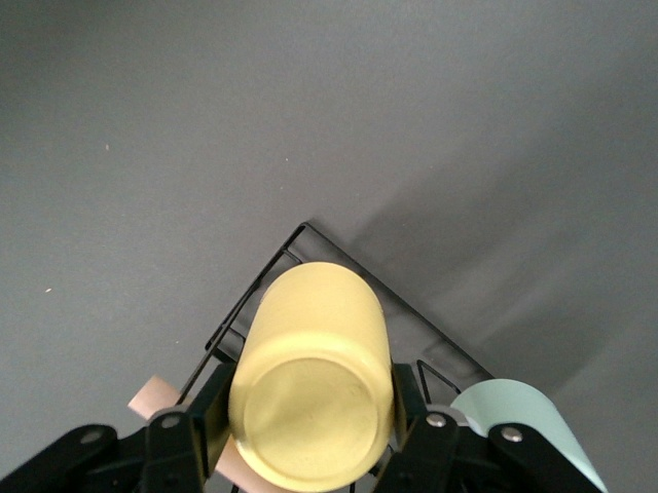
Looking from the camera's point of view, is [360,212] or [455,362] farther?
[455,362]

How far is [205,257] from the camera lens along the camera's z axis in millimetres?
314

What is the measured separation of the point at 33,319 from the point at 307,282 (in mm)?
280

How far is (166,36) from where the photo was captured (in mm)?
285

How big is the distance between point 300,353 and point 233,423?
0.035m

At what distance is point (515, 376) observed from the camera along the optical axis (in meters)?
0.334

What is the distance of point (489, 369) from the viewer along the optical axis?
0.333 meters

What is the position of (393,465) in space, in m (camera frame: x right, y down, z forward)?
(0.014, 0.048, 0.088)

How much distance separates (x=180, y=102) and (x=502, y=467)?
0.298m

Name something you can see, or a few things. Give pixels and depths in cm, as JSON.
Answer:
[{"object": "pale green cup", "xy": [514, 402], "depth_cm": 23.7}, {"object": "yellow cup", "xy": [314, 381], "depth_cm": 13.1}]

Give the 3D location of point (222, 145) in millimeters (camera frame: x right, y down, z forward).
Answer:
(-82, -78, 299)

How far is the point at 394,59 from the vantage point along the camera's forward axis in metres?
0.289

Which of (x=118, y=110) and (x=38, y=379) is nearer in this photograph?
(x=118, y=110)

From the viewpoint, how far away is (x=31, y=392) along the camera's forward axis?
334 mm

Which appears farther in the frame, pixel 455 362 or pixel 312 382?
pixel 455 362

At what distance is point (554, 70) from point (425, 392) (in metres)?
0.269

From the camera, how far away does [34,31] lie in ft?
0.934

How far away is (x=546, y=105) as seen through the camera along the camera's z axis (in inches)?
11.61
